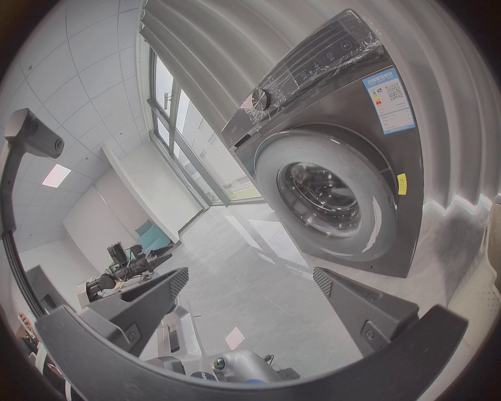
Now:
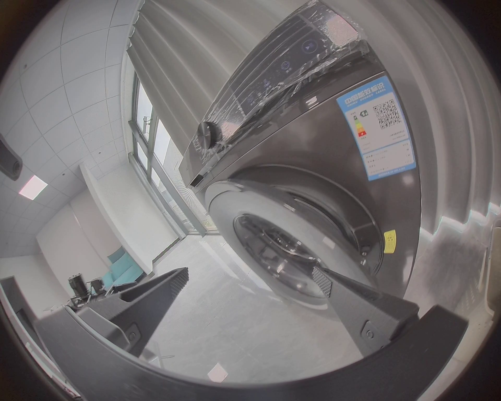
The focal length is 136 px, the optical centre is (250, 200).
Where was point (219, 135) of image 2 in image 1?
[273, 100]
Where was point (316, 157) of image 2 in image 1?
[348, 117]
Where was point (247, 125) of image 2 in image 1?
[299, 92]
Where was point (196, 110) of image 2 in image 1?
[224, 81]
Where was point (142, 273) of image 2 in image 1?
[170, 242]
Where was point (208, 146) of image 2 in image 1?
[264, 108]
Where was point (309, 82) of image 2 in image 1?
[345, 68]
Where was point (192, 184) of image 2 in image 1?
[236, 145]
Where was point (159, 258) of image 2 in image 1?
[184, 228]
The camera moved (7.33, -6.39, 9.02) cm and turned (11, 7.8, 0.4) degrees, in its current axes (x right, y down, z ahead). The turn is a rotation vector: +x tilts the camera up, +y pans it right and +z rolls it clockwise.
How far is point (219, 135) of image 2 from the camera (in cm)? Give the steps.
Match in image 1: (273, 100)
Lens distortion: too large to triangulate
Depth by eye ≈ 24.4 cm
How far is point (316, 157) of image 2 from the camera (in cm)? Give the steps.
Match in image 1: (348, 117)
Lens distortion: too large to triangulate
Depth by eye ≈ 17.2 cm
